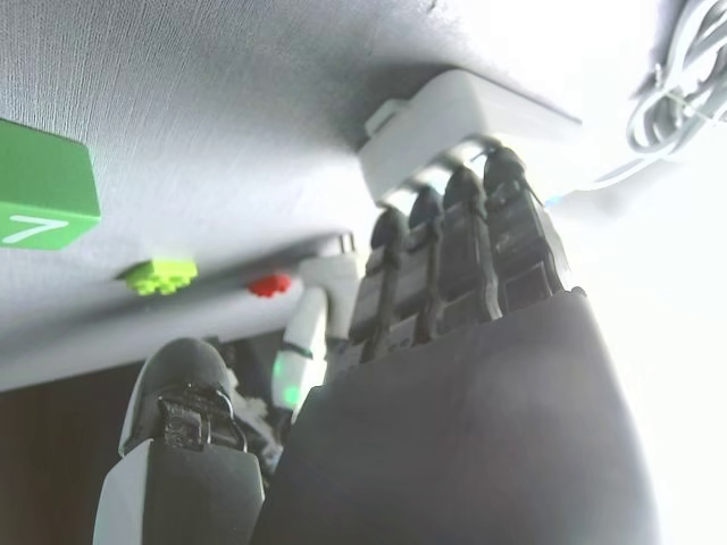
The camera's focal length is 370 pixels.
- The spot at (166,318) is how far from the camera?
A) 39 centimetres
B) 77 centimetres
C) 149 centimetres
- A) 39 centimetres
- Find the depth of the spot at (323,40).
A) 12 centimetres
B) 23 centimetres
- A) 12 centimetres
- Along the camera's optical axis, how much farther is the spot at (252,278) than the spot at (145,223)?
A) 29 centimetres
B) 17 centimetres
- B) 17 centimetres
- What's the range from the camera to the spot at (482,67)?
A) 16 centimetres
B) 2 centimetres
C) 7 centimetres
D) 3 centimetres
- A) 16 centimetres
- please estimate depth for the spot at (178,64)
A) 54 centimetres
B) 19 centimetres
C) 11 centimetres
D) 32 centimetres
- C) 11 centimetres
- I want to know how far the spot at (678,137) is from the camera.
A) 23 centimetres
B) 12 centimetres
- A) 23 centimetres
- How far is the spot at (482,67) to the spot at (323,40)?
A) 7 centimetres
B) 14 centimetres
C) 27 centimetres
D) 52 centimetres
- A) 7 centimetres
